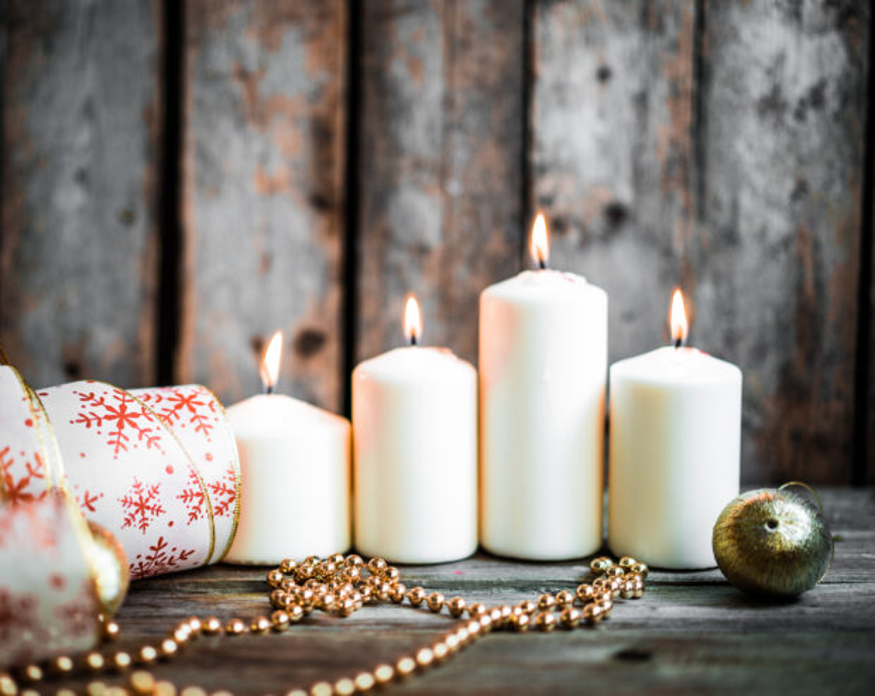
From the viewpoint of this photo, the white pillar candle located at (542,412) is 68.9 centimeters away.
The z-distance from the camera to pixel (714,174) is 84.4 centimeters.
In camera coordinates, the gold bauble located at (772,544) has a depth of 62.4 centimeters.
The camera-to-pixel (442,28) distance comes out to 83.2 centimeters.
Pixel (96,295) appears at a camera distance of 84.1 centimeters.
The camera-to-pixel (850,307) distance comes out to 85.7 centimeters.
